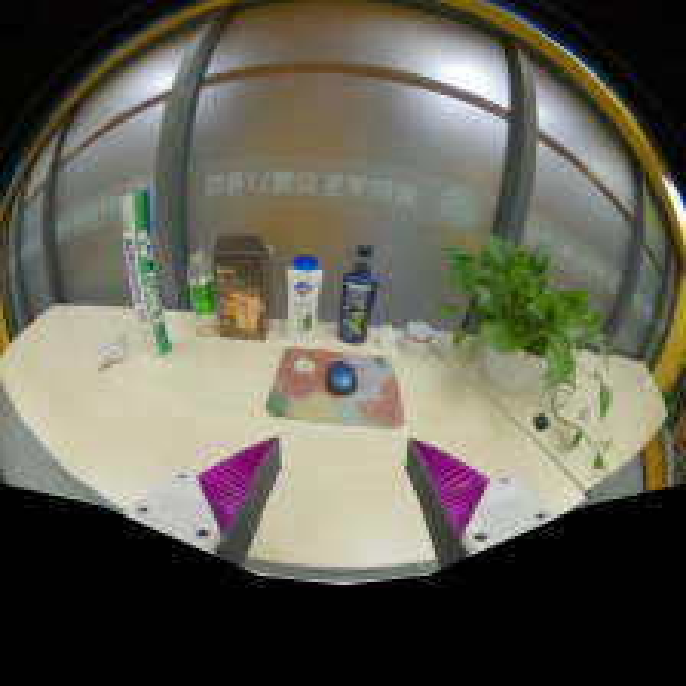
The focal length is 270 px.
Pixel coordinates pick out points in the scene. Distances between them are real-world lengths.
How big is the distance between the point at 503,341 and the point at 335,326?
43.5cm

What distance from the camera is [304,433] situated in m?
0.43

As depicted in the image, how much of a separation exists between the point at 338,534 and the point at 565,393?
739 mm

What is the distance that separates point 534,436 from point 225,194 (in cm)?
99.3

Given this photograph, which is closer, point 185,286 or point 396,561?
point 396,561

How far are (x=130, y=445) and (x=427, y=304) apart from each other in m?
0.87

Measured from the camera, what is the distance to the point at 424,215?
662mm

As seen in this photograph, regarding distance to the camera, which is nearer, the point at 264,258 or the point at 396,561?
the point at 396,561

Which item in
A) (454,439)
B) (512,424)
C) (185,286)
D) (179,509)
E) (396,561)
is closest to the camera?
(179,509)

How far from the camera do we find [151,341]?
0.50m

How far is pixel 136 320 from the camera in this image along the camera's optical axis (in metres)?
0.65

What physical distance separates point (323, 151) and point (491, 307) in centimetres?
55.4

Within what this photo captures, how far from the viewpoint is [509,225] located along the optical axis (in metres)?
0.58

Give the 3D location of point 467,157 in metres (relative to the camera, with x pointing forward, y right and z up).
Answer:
(0.550, 0.343, 0.512)

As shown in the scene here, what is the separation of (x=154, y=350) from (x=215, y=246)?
28.5cm

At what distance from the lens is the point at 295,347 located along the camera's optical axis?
625mm

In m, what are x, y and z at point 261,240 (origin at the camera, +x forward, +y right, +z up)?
(0.501, -0.166, 0.207)

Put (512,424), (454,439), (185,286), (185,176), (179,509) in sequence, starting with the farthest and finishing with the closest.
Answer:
(185,286), (185,176), (512,424), (454,439), (179,509)

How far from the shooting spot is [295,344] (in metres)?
0.64

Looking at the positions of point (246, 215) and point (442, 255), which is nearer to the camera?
point (246, 215)

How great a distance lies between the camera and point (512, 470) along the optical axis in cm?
38.6

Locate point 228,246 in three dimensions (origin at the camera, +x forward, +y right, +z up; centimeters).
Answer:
(50.0, -24.2, 20.0)

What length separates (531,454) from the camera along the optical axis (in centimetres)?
41.4
